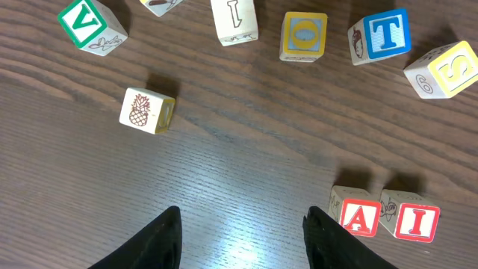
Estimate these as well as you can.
The approach depth from the fingertips to the block at pixel column 92, row 26 is about 12.8 cm.
In the plane normal to the approach direction, the tool must move to align with the block at pixel column 92, row 26 by 11.2 cm left and 6.6 cm up.
